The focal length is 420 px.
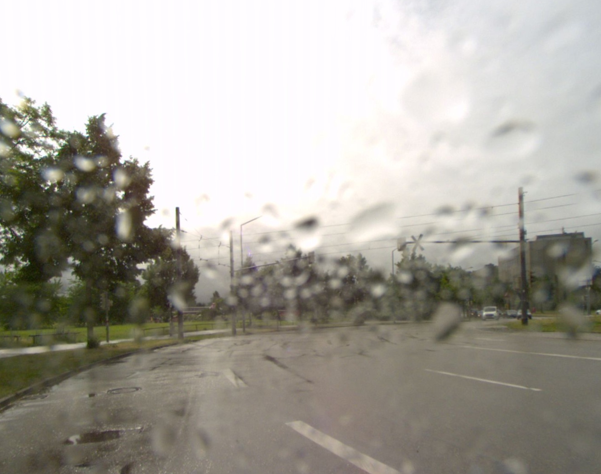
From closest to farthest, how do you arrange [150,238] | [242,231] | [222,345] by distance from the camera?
1. [150,238]
2. [222,345]
3. [242,231]

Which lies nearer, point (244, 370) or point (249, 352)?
point (244, 370)

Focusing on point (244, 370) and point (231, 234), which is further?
point (231, 234)

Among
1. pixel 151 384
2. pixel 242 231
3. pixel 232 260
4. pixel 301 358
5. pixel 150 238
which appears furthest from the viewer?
pixel 242 231

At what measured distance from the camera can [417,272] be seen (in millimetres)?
59521

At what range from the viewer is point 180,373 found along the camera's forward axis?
36.3 feet

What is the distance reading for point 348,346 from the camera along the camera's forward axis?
17873 millimetres

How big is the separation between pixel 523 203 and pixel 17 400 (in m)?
28.3

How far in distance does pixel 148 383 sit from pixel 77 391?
1.61 meters

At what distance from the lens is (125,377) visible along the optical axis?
35.7 feet

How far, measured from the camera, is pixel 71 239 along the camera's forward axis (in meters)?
20.3

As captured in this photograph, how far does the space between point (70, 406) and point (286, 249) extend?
129ft

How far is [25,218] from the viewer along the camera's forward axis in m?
18.9

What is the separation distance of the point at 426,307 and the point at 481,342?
59.4m

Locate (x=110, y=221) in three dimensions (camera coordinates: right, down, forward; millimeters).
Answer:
(-7778, -588, 16874)

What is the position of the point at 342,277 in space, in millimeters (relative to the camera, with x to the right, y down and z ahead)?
(5128, 5251, 52246)

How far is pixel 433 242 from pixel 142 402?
24949mm

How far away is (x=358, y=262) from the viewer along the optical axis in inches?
2102

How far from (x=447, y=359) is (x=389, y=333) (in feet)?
45.8

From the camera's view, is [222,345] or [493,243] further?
[493,243]

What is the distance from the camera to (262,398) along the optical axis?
7.53 m

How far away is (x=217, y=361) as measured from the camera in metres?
14.0

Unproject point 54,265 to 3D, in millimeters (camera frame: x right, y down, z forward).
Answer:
(-11946, 1346, 19553)
